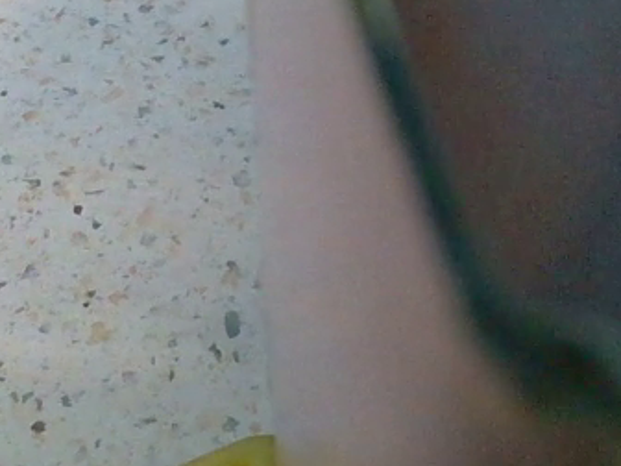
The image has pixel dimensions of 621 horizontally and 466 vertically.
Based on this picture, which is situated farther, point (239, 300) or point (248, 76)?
point (248, 76)

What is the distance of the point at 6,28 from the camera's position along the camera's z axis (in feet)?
0.556

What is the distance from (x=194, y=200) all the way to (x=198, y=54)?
0.040 metres

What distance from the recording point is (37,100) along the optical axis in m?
0.162

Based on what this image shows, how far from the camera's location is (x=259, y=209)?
158mm

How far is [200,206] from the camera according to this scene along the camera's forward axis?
15.7 centimetres

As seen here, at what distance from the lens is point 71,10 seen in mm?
174

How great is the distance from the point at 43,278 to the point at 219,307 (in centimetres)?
3.6

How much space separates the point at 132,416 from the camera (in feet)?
0.445

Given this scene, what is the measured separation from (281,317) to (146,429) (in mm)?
34

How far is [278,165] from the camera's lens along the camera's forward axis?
16.1cm

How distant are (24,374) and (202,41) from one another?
0.089 m

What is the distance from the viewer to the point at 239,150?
0.164 m

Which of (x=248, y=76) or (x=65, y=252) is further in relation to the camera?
(x=248, y=76)

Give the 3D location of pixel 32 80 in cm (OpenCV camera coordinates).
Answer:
(-6.5, -3.5, 16.4)

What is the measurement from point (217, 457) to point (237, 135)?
0.310 ft

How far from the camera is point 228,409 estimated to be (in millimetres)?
139

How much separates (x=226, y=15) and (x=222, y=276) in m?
0.071

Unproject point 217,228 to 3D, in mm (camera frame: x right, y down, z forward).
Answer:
(-20, -1, 155)

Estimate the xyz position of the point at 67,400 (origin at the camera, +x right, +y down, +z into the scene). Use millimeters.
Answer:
(-46, 32, 135)
